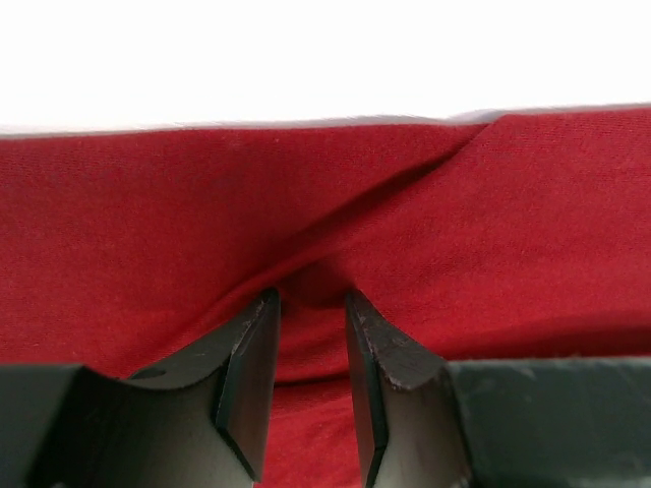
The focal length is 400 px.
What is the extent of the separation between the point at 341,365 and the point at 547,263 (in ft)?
0.303

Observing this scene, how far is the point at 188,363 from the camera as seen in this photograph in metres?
0.077

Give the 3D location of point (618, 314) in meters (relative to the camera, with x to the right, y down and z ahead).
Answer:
(0.131, 0.029, 0.177)

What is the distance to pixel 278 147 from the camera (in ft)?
0.389

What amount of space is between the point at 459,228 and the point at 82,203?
0.404ft

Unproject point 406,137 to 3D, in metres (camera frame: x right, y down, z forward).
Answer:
(0.024, -0.034, 0.121)

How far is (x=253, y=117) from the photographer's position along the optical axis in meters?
0.114

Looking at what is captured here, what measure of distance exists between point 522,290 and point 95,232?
0.522 ft

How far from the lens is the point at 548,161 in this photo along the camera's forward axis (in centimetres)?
13.1

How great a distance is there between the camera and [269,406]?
0.376 ft

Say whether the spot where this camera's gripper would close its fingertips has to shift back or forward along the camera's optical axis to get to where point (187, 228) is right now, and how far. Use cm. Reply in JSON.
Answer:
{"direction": "back", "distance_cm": 2.1}

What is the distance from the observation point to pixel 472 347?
0.589ft

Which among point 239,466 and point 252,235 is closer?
point 239,466

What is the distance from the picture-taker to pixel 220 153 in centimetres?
11.8

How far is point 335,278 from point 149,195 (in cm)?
6.7

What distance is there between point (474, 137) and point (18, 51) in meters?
0.126

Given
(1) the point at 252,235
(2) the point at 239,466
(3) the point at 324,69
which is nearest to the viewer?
(2) the point at 239,466

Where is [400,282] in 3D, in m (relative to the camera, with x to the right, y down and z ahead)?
(0.027, 0.012, 0.150)

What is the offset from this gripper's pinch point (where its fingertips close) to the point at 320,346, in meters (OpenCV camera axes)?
(0.003, 0.023, 0.011)

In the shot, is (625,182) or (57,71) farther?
(625,182)

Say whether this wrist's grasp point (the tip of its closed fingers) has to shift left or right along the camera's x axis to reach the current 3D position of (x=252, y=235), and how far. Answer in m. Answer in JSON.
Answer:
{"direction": "left", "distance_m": 0.019}

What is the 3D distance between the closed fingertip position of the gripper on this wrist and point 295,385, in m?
0.053

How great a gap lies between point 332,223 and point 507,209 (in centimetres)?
6.2

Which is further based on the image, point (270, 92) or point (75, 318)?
point (75, 318)

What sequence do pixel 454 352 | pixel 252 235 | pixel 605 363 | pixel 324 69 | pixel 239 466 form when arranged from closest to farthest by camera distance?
pixel 605 363, pixel 239 466, pixel 324 69, pixel 252 235, pixel 454 352

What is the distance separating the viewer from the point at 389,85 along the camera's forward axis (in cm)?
11.4

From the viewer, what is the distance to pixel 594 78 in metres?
0.119
